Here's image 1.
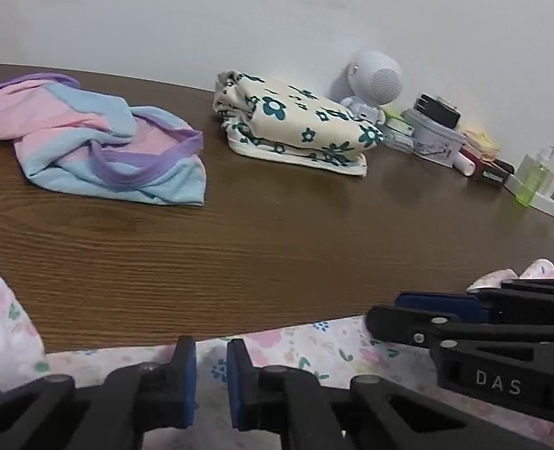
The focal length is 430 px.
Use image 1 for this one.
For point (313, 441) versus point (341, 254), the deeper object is point (341, 254).
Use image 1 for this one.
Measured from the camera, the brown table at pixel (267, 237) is 11 inches away.
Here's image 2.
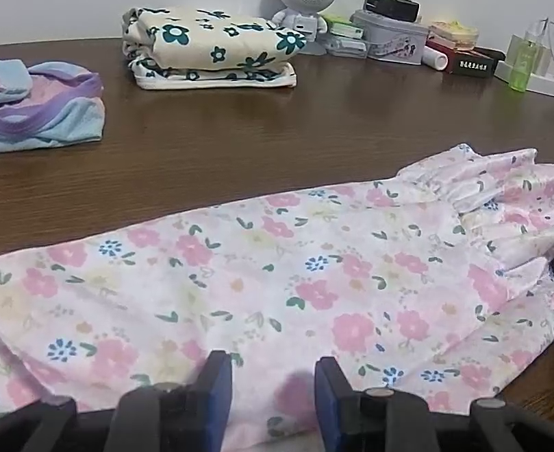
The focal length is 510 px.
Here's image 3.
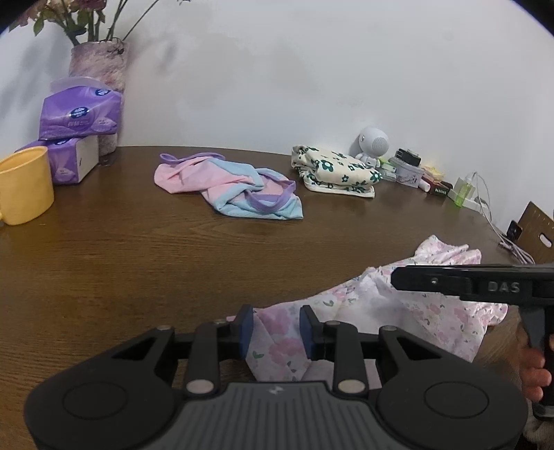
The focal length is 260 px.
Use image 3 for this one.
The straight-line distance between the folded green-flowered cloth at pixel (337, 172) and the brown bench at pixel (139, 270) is 15 inches.
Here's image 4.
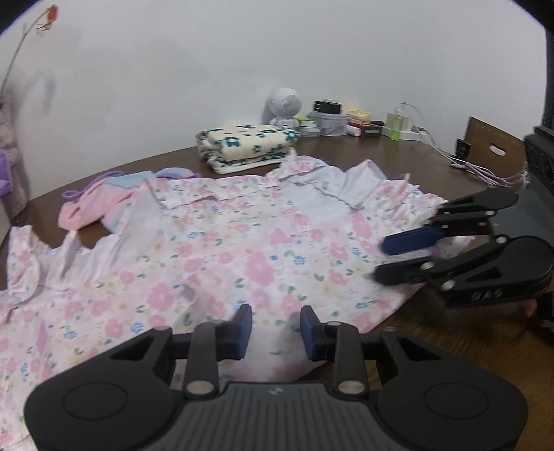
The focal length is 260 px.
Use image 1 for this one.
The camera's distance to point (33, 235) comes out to 8 inches.
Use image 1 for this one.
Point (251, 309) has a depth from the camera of 8 inches.
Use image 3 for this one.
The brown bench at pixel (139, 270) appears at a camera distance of 8 inches.
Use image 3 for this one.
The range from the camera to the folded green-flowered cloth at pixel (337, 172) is 18 inches.
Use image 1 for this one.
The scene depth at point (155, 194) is 10 inches.
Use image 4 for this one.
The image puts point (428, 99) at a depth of 37 inches.
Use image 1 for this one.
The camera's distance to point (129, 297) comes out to 7 inches.
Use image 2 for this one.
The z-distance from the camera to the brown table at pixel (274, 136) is 15 inches.
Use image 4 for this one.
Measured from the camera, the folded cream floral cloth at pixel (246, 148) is 15 inches away.
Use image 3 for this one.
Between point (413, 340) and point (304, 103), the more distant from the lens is point (304, 103).
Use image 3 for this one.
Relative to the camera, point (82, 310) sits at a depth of 6 inches.
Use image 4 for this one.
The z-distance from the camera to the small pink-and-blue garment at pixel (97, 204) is 10 inches.
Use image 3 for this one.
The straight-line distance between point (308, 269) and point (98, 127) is 14 inches.
